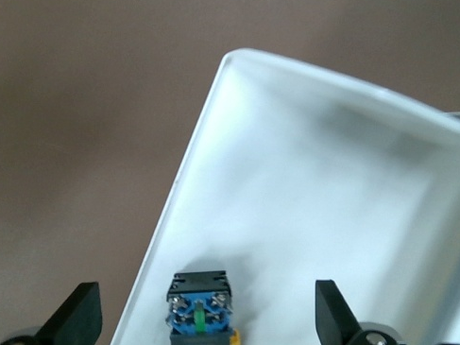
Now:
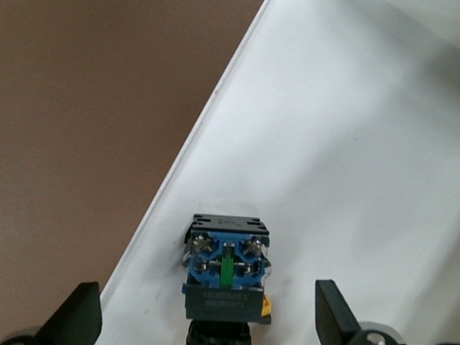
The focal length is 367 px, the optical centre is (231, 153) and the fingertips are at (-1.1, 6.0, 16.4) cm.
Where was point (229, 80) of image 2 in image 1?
[186, 170]
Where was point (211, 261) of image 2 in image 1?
[186, 315]
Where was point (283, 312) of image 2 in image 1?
[252, 343]
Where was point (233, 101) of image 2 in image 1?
[192, 184]
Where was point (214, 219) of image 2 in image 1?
[188, 279]
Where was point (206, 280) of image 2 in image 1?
[185, 330]
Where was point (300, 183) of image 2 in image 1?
[255, 239]
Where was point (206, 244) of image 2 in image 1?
[181, 302]
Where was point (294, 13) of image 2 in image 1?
[231, 108]
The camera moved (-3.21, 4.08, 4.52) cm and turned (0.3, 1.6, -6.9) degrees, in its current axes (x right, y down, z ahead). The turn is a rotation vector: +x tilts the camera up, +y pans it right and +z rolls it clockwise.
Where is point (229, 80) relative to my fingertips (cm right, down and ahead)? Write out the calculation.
In image 1: (186, 170)
Lens distortion: small
Without the rotation = (186, 170) rotated by (-0.3, -1.6, 6.9) degrees = (174, 166)
Parallax in y = 166 - 80 = 86 px
Pixels from centre = 166 - 153 = 13 px
Depth = (focal length × move down - pixels from centre × move ahead) / parallax = (367 × 4.08 - 13 × 4.52) / 86 = (1497.36 - 58.76) / 86 = 1438.6 / 86 = 16.7 cm
Right of the camera = (x - centre x) × depth / focal length = (229 - 231) × 16.7 / 367 = -0.1 cm
Down from the camera = (y - centre y) × depth / focal length = (80 - 153) × 16.7 / 367 = -3.3 cm
From the fingertips = (right, down, depth) - fingertips = (-0.1, -3.3, 16.7) - (-1.1, 6.0, 16.4) = (1.0, -9.3, 0.3) cm
Between the fingers? no
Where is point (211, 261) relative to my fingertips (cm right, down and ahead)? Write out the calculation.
In image 1: (186, 315)
Lens distortion: small
Without the rotation = (186, 315) rotated by (-0.3, -1.6, 6.9) degrees = (156, 311)
Parallax in x = 156 - 211 = -55 px
Pixels from centre = 156 - 231 = -75 px
Depth = (focal length × move right - pixels from centre × move ahead) / parallax = (367 × (-3.21) - (-75) × 4.52) / (-55) = (-1178.07 - (-339)) / (-55) = -839.07 / (-55) = 15.3 cm
Right of the camera = (x - centre x) × depth / focal length = (211 - 231) × 15.3 / 367 = -0.8 cm
Down from the camera = (y - centre y) × depth / focal length = (261 - 153) × 15.3 / 367 = 4.5 cm
From the fingertips = (right, down, depth) - fingertips = (-0.8, 4.5, 15.3) - (-1.1, 6.0, 16.4) = (0.3, -1.5, -1.1) cm
Between the fingers? maybe
